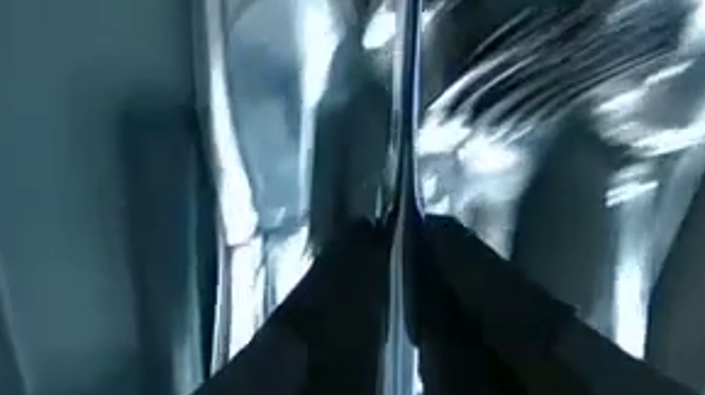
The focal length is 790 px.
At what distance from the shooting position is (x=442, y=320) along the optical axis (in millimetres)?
85

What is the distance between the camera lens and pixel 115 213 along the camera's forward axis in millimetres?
212

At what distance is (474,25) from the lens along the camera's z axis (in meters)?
0.193

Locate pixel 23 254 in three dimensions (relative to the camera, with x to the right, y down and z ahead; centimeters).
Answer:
(-9.0, 1.5, 21.5)

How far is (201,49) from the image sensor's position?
7.08 inches

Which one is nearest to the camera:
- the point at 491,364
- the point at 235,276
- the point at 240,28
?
the point at 491,364

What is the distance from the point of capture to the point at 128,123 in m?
0.194

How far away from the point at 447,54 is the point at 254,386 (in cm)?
14.5

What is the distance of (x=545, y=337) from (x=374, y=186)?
14.4 cm

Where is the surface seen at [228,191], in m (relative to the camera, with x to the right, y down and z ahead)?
(-0.032, -0.002, 0.203)

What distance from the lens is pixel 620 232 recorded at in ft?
0.779

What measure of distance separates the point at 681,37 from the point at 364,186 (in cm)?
9.0

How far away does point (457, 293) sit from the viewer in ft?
0.265

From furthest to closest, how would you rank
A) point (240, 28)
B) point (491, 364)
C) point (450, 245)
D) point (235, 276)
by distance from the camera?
point (235, 276), point (240, 28), point (450, 245), point (491, 364)

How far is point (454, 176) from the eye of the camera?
0.216m

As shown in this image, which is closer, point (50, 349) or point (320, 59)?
point (320, 59)

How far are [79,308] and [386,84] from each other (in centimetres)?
11.3

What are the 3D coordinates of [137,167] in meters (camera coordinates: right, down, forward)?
(-0.056, -0.008, 0.204)

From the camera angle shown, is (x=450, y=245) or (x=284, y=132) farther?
(x=284, y=132)

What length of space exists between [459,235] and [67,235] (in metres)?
0.148

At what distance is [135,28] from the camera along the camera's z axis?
0.582 feet

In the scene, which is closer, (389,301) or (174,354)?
(389,301)

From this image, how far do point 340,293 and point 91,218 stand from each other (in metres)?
0.149
